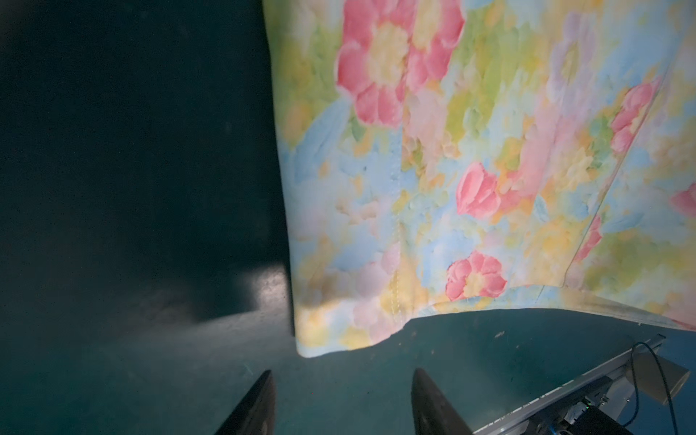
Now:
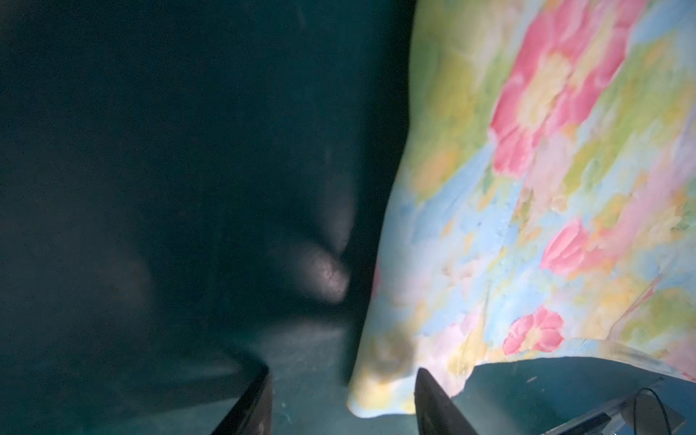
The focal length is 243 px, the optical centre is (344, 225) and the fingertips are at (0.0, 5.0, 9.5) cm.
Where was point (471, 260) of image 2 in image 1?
[369, 202]
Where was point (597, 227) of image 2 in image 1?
[502, 170]
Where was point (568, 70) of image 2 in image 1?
[406, 35]
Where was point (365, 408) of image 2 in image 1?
[307, 346]
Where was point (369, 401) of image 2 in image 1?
[309, 338]
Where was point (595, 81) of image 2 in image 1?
[442, 42]
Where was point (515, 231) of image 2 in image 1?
[413, 177]
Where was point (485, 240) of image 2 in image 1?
[378, 183]
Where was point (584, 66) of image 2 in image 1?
[425, 31]
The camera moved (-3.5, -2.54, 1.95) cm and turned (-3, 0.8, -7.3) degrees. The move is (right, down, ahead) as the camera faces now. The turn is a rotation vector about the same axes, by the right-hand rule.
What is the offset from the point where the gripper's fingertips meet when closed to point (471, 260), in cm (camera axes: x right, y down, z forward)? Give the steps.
Match in image 1: (369, 202)
Lens distortion: small
Without the rotation = (369, 202) rotated by (3, -0.8, 7.3) degrees = (369, 192)
Disparity in x = 369 − 471 = -102 px
Pixels from centre = 369 − 344 = 25 px
Depth = (focal length × move right − pixels from centre × move ahead) / disparity = (243 × (-3.5) − 25 × 1.95) / (-102) = (-850.5 − 48.75) / (-102) = -899.25 / (-102) = 8.8 cm
Right of the camera = (x − centre x) × depth / focal length = (471 − 344) × 8.8 / 243 = 4.6 cm
Down from the camera = (y − centre y) × depth / focal length = (260 − 225) × 8.8 / 243 = 1.3 cm
Offset = (right, down, depth) − fingertips = (4.6, 1.3, 8.8) − (0.0, 5.0, 9.5) = (4.6, -3.7, -0.7) cm
Between the fingers? no
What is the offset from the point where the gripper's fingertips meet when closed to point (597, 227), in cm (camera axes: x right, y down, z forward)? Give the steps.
Match in image 1: (502, 170)
Lens distortion: small
Without the rotation = (502, 170) rotated by (3, -0.8, 7.3) degrees = (505, 178)
Disparity in x = 505 − 597 = -92 px
Pixels from centre = 505 − 344 = 161 px
Depth = (focal length × move right − pixels from centre × move ahead) / disparity = (243 × (-3.5) − 161 × 1.95) / (-92) = (-850.5 − 313.95) / (-92) = -1164.45 / (-92) = 12.7 cm
Right of the camera = (x − centre x) × depth / focal length = (597 − 344) × 12.7 / 243 = 13.2 cm
Down from the camera = (y − centre y) × depth / focal length = (227 − 225) × 12.7 / 243 = 0.1 cm
Offset = (right, down, depth) − fingertips = (13.2, 0.1, 12.7) − (0.0, 5.0, 9.5) = (13.2, -4.9, 3.2) cm
Between the fingers? no
